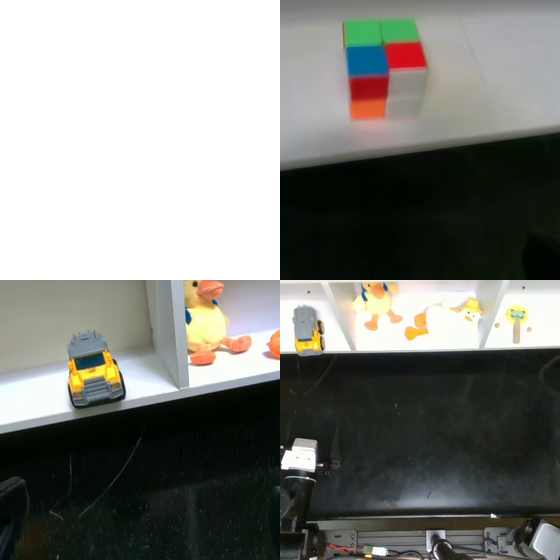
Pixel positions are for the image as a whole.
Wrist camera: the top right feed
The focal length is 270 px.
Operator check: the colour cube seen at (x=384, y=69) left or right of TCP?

left

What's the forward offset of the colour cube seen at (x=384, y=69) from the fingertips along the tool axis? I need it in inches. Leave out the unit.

4.1

